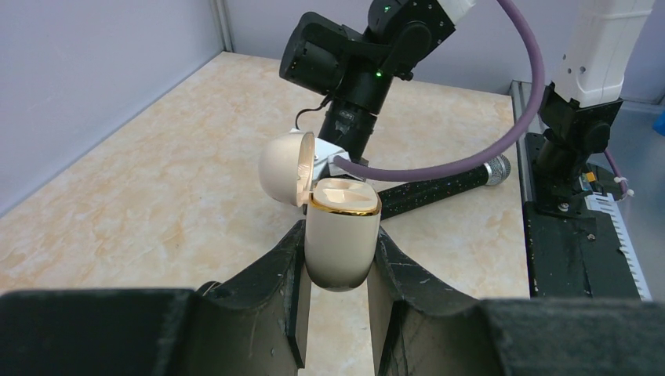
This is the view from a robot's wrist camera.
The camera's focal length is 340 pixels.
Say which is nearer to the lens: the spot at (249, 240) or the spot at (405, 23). spot at (405, 23)
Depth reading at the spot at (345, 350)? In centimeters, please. 35.2
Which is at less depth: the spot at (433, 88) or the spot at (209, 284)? spot at (209, 284)
